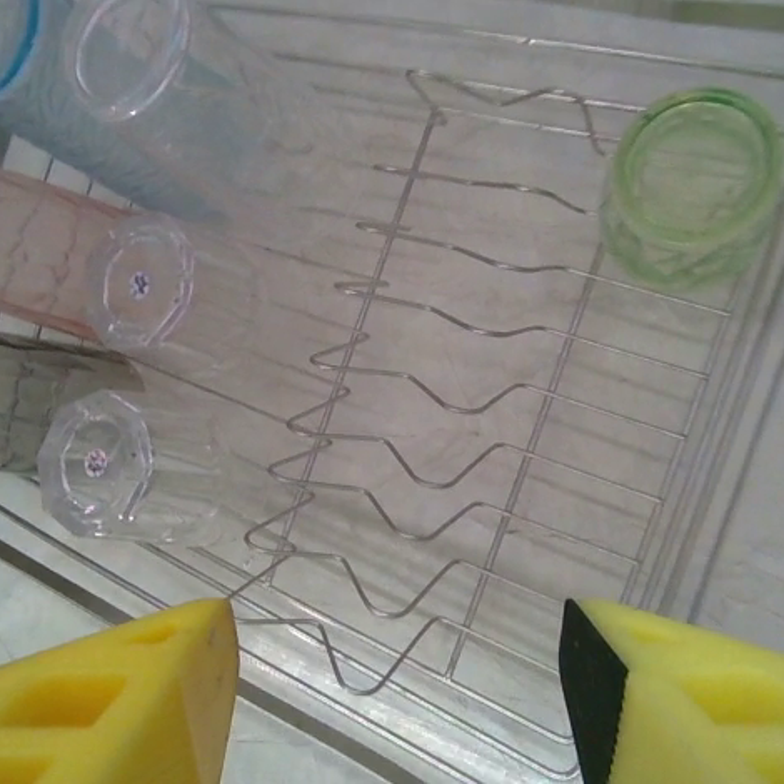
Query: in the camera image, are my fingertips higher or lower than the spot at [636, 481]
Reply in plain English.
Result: In the camera image, the fingertips appear lower than the spot at [636, 481].
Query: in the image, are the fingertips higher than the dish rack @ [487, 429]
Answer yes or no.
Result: No.
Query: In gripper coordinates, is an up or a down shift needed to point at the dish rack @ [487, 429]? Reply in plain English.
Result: The gripper should go down.
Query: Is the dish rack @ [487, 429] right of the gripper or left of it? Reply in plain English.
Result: For the dish rack, it's right.
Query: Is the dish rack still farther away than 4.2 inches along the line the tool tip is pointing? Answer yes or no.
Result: yes
